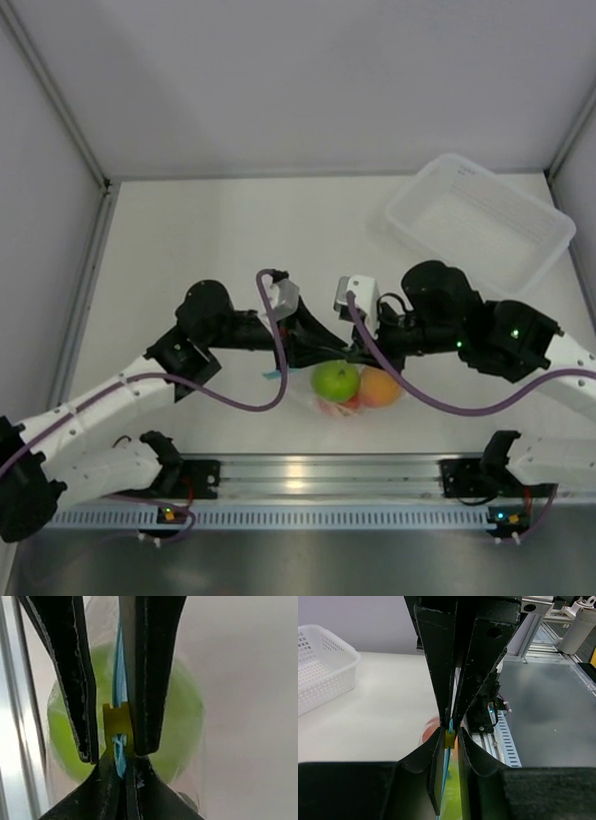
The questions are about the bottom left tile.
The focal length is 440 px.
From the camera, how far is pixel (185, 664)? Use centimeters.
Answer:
40.5 centimeters
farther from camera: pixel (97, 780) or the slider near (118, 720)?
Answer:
the slider near (118, 720)
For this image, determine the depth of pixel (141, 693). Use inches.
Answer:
4.3 inches
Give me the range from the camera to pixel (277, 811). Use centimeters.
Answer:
39.5 centimeters
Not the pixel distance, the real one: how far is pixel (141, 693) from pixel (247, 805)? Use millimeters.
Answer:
312 millimeters
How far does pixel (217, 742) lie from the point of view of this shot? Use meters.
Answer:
0.400 meters
